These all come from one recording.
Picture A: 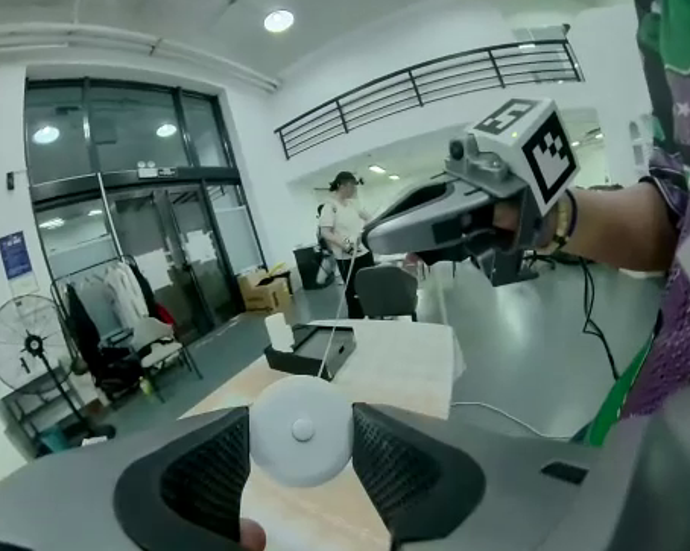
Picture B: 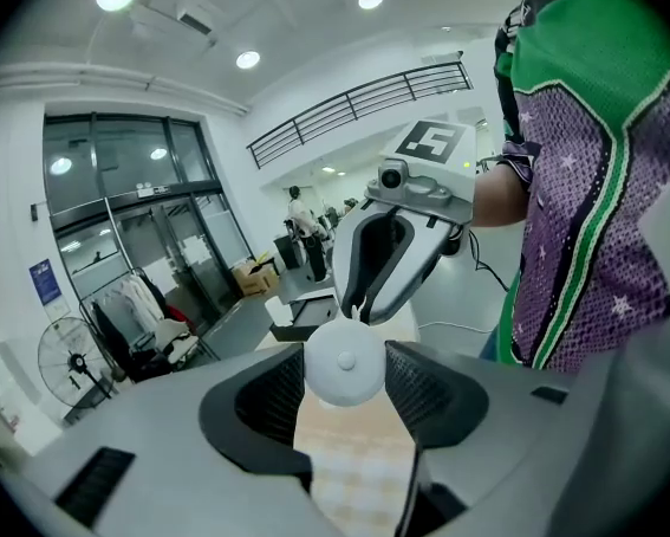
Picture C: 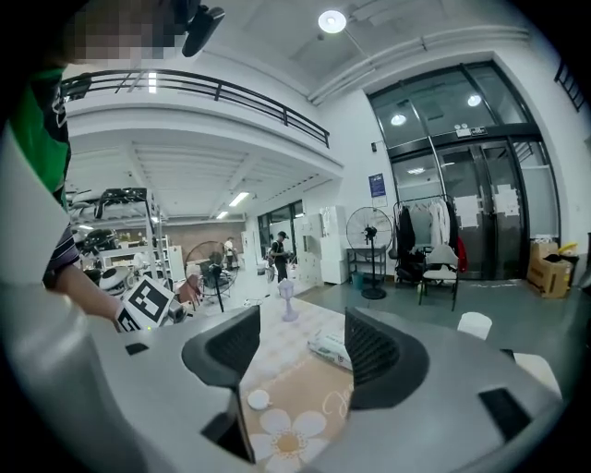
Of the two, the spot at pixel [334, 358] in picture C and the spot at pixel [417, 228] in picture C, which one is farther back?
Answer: The spot at pixel [417, 228] in picture C lies farther out.
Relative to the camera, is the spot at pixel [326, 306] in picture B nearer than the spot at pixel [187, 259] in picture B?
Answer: yes
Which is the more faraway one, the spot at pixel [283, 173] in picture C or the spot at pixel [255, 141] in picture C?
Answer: The spot at pixel [283, 173] in picture C is further away.
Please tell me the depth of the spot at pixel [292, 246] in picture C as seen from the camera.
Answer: About 507 cm.
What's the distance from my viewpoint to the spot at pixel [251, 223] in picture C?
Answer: About 516 cm.
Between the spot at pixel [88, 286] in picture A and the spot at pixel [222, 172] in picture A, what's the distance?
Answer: They're about 311 cm apart.
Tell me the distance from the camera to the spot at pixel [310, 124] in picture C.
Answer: Somewhere near 273 cm.
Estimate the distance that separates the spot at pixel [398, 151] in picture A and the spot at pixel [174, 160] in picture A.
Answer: About 449 cm apart.
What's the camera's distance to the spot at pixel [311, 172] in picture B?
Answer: Somewhere near 556 cm.
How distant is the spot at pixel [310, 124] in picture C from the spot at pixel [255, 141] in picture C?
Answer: That's roughly 199 cm.
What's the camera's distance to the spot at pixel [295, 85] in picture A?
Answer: Roughly 457 cm.
